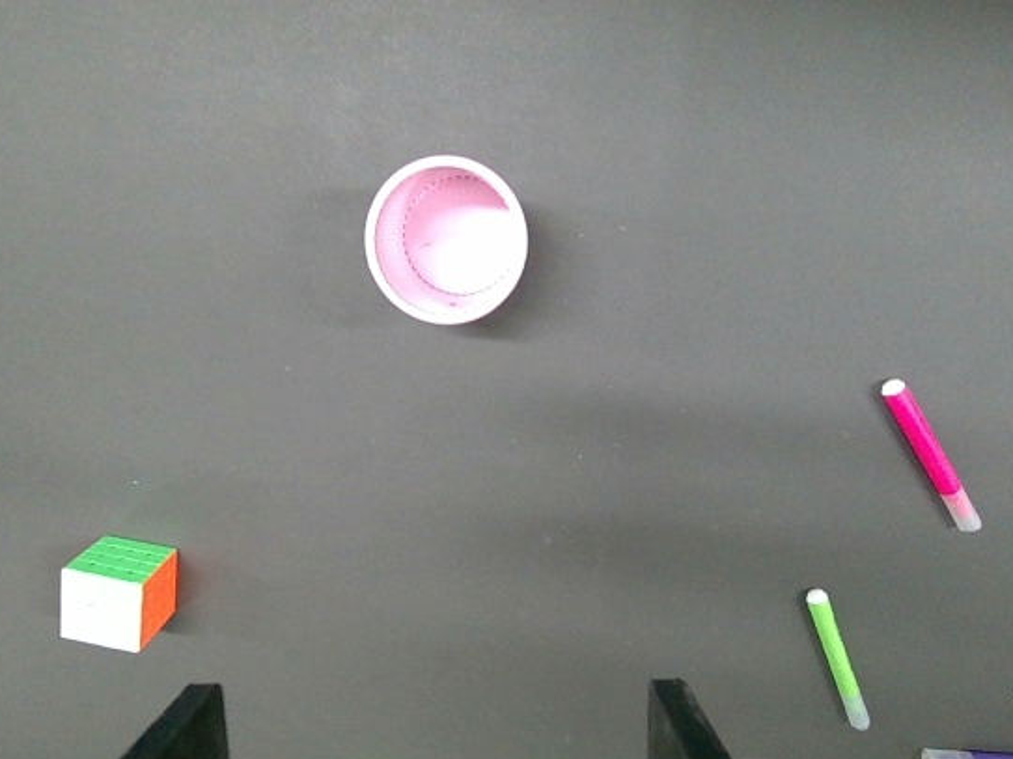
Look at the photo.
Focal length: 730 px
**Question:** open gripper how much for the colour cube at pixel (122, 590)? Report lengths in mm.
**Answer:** I'd estimate 88 mm.

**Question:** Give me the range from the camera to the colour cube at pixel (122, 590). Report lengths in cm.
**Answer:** Estimated at 52.6 cm.

